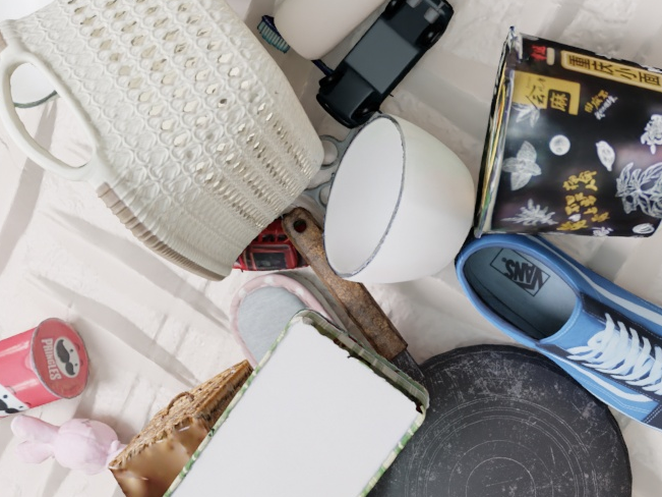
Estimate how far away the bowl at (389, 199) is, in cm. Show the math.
Endpoints: (392, 114), (392, 283)
True size ≈ 11.6 cm
Size in the image = 283 − 114 = 169 px
Focal length ≈ 930 px
Depth = focal length × true size ÷ size in the image = 930 × 11.6 ÷ 169 = 63.8 cm
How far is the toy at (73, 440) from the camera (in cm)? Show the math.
Endpoints: (10, 426), (123, 447)
True size ≈ 10.3 cm
Size in the image = √((123 − 10)² + (447 − 426)²) = 115 px
Depth = focal length × true size ÷ size in the image = 930 × 10.3 ÷ 115 = 83.3 cm
